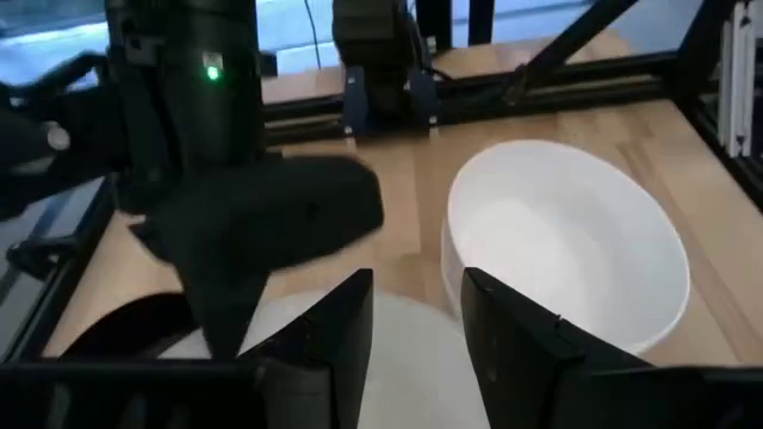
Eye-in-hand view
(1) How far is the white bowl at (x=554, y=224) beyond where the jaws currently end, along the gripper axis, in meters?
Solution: ~0.171 meters.
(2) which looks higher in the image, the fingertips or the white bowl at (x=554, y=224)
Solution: The white bowl at (x=554, y=224).
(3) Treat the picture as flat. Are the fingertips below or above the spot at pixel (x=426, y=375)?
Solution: Above.
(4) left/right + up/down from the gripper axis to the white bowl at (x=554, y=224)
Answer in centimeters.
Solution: Right 11.6 centimeters, then down 4.6 centimeters.
